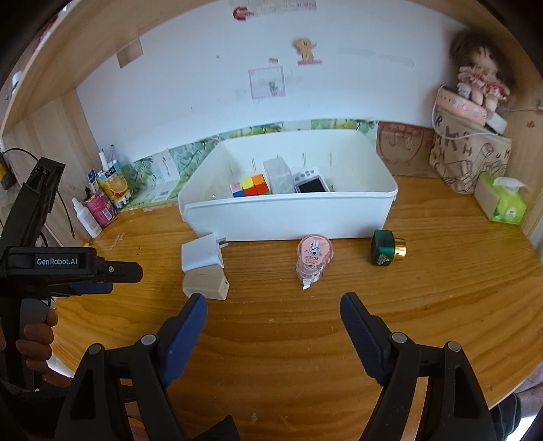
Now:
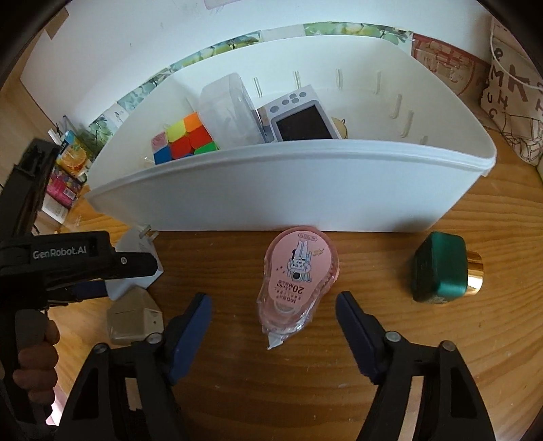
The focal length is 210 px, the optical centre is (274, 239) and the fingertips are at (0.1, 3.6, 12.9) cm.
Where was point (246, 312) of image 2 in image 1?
[286, 277]
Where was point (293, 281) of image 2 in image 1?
[313, 255]
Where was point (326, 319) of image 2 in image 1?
[329, 276]
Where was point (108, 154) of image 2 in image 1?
[192, 185]
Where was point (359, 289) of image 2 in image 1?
[344, 262]
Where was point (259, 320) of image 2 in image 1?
[297, 276]
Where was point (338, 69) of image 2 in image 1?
[329, 152]
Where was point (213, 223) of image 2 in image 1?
[265, 235]
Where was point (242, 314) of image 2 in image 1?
[284, 278]
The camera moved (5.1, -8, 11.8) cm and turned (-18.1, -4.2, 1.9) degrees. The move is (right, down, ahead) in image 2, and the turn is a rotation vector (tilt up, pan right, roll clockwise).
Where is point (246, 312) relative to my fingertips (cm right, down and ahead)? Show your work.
Match in image 1: (286, 277)
Lens distortion: small
Without the rotation = (286, 277) rotated by (18.1, 4.2, -1.9) degrees = (302, 209)
Parallax in y = 209 − 312 = -103 px
Pixels from centre = 209 − 239 = -30 px
Depth = (focal length × move down − pixels from centre × move ahead) / parallax = (210 × (-8) − (-30) × 11.8) / (-103) = (-1680 − (-354)) / (-103) = -1326 / (-103) = 12.9 cm
Right of the camera ≈ -1.8 cm
Down from the camera ≈ 4.7 cm
Offset = (right, down, depth) − fingertips = (-1.8, 4.7, 12.9) − (0.1, 3.6, 12.9) = (-1.9, 1.1, 0.0) cm
Between the fingers? maybe
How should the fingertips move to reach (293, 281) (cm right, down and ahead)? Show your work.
Match in image 1: (313, 255)
Lens distortion: small
Without the rotation = (313, 255) rotated by (18.1, 4.2, -1.9) degrees = (330, 186)
Parallax in y = 186 − 281 = -95 px
Pixels from centre = 186 − 239 = -53 px
Depth = (focal length × move down − pixels from centre × move ahead) / parallax = (210 × (-8) − (-53) × 11.8) / (-95) = (-1680 − (-625.4)) / (-95) = -1054.6 / (-95) = 11.1 cm
Right of the camera = (x − centre x) × depth / focal length = (293 − 274) × 11.1 / 210 = 1.0 cm
Down from the camera = (y − centre y) × depth / focal length = (281 − 239) × 11.1 / 210 = 2.2 cm
Offset = (right, down, depth) − fingertips = (1.0, 2.2, 11.1) − (0.1, 3.6, 12.9) = (0.9, -1.4, -1.8) cm
Between the fingers? maybe
